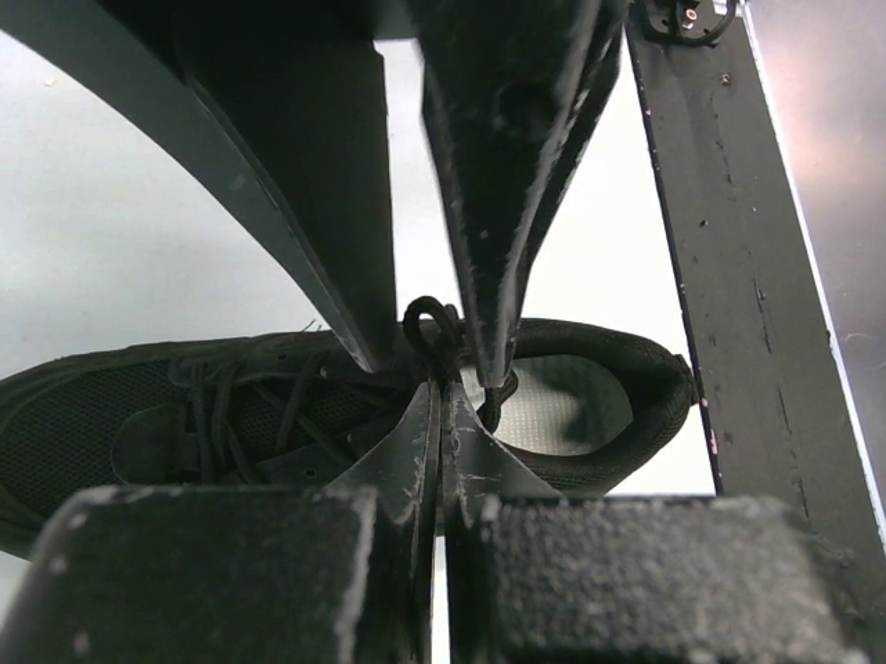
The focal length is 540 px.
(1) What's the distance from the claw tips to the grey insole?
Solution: 12.0 centimeters.
